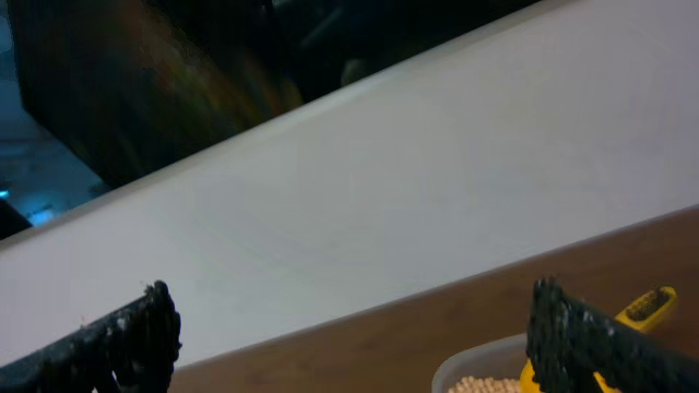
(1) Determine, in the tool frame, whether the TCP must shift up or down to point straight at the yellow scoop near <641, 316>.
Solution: down
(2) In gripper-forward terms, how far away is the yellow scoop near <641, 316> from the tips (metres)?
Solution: 0.125
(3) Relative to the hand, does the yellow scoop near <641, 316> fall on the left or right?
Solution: right
